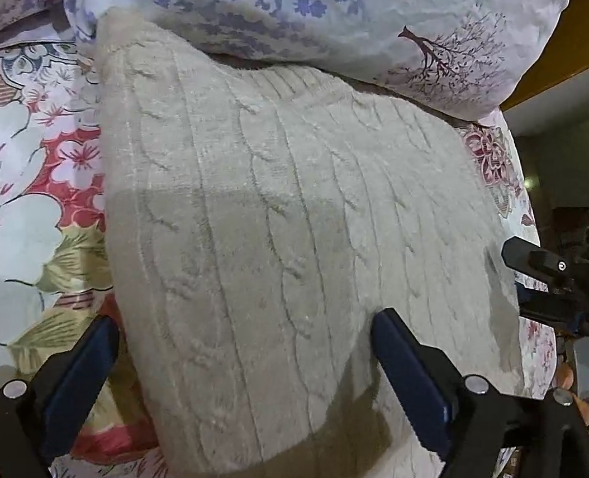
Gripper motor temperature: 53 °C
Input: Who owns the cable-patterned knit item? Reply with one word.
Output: Unknown
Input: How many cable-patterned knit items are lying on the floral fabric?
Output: Just one
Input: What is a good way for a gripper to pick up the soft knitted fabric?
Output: Pinch a fold gently, then lift slowly
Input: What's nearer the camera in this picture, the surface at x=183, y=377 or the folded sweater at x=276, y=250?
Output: surface at x=183, y=377
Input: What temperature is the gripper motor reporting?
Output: 53 °C
